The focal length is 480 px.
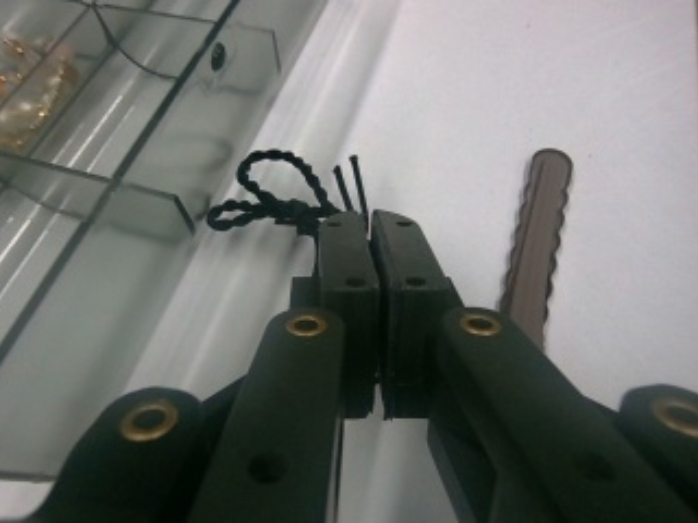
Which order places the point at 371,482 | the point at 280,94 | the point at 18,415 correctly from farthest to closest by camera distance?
the point at 280,94 > the point at 371,482 > the point at 18,415

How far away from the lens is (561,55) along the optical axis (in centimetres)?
16.0

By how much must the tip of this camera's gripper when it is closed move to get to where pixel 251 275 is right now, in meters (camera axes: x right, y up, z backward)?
(-0.032, -0.002, -0.013)

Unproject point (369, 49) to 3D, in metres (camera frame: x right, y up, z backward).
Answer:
(0.007, 0.074, -0.165)

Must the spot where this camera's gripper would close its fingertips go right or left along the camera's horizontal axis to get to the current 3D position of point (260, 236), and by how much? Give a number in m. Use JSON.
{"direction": "left", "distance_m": 0.031}

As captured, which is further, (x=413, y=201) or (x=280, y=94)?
(x=280, y=94)

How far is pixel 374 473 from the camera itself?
0.331ft

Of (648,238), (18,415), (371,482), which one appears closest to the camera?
(18,415)

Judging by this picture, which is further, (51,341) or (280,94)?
(280,94)

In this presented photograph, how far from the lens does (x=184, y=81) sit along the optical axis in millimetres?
95

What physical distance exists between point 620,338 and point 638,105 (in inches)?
3.11

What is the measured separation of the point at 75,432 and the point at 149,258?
37 millimetres

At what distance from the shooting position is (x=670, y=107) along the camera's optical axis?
0.147 metres

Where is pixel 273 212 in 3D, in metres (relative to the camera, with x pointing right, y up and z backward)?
(-0.021, 0.014, -0.131)

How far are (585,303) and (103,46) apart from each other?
161mm

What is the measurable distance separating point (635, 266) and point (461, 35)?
0.098 metres

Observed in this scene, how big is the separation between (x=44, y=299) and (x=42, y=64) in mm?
104

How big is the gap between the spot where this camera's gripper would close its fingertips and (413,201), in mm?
31

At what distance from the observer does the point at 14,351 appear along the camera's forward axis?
0.069m

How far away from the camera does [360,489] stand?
9.9 centimetres

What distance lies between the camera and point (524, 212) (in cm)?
12.8

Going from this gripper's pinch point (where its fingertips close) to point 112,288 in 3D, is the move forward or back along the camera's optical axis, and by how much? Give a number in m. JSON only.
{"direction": "back", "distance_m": 0.021}

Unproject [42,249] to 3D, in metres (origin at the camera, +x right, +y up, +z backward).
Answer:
(-0.086, 0.003, -0.129)

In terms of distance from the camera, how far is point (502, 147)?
142 millimetres

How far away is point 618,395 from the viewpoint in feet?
0.352

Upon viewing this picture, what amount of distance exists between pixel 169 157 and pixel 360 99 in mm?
76
